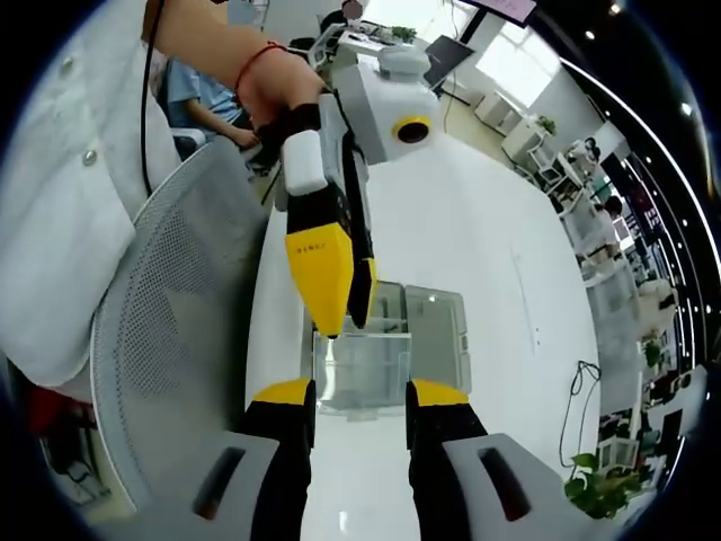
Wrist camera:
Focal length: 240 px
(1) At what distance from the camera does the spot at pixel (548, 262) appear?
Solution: About 60.1 centimetres.
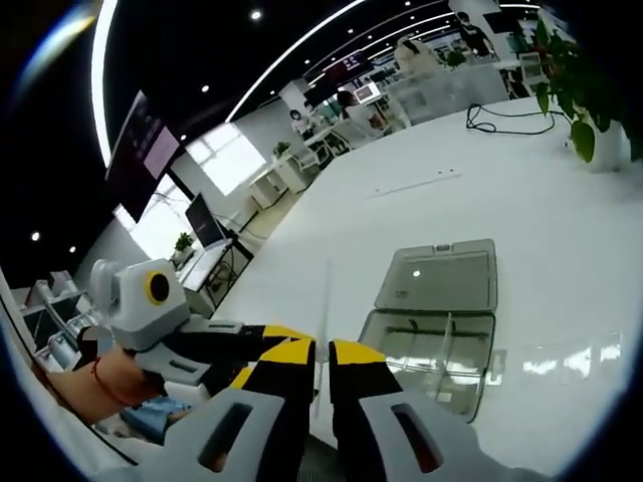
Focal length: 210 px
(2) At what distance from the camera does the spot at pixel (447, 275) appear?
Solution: About 24.9 centimetres.
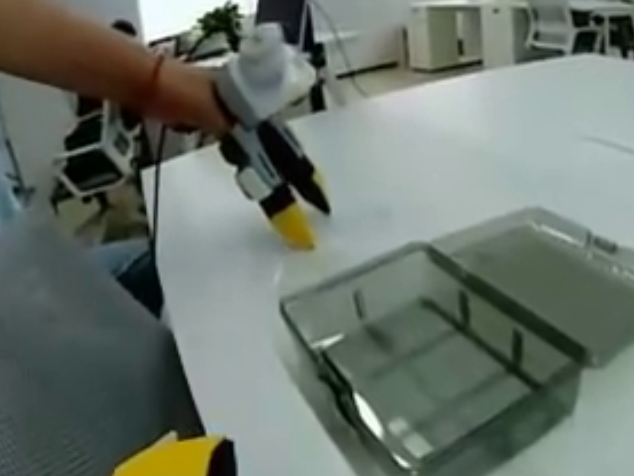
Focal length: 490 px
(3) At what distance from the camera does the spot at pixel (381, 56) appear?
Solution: About 514.0 centimetres.
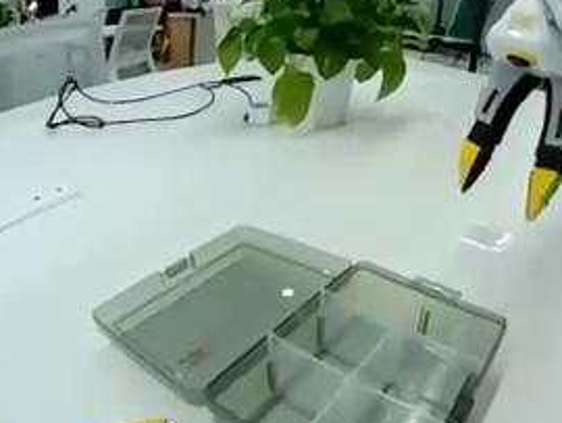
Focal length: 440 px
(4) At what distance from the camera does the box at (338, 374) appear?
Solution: About 21.1 centimetres.
